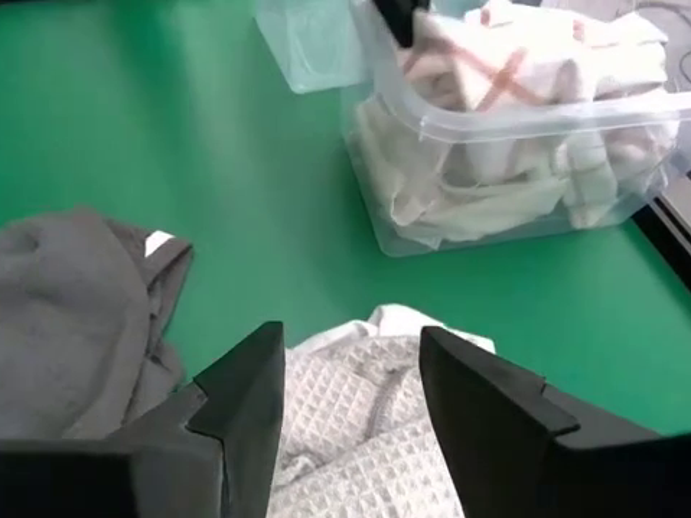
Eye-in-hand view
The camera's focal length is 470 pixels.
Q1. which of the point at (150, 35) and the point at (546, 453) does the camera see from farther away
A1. The point at (150, 35) lies farther out.

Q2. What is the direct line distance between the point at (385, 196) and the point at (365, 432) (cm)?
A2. It's about 15 centimeters.

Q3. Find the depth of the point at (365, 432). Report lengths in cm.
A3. The camera is 23 centimeters from the point at (365, 432).

